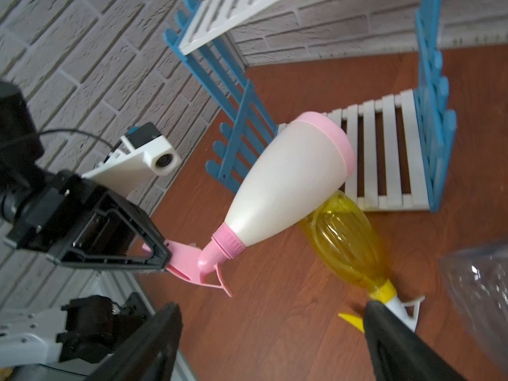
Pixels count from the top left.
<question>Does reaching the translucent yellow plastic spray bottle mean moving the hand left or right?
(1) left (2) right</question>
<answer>2</answer>
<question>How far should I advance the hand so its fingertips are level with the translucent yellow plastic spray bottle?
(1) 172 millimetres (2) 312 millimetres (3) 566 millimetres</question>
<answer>1</answer>
